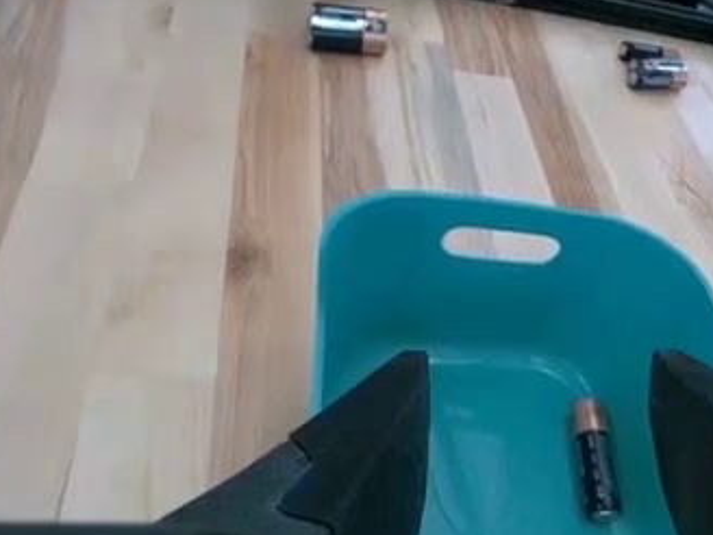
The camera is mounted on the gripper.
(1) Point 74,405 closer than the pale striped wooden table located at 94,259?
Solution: yes
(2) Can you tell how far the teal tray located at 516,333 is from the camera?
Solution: 29.9cm
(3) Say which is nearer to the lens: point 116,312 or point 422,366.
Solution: point 422,366
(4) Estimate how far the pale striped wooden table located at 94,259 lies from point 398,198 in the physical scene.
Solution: 14.0cm
